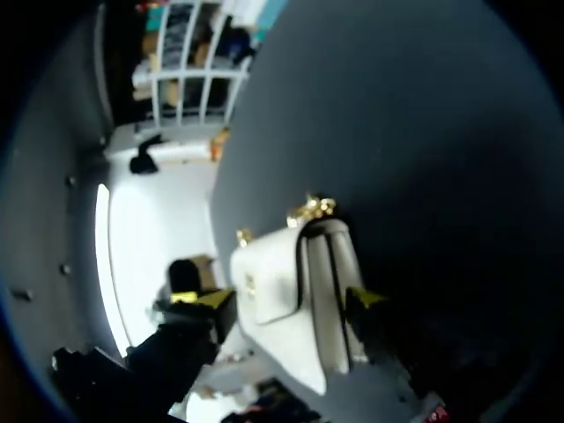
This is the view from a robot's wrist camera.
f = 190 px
Quick one: depth of pixel 434,181?
About 7.7 cm
How long would a straight line from pixel 218,237 to pixel 434,181 be?
About 81.3 cm
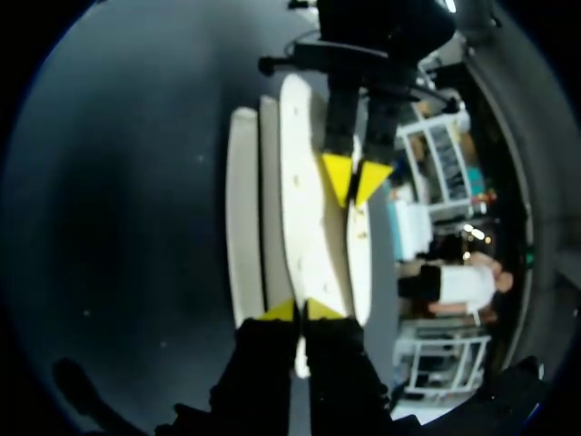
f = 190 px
Quick one: depth of pixel 295,245?
About 10.4 cm
How long would a straight line from pixel 295,245 to pixel 410,143 be?
About 283.9 cm
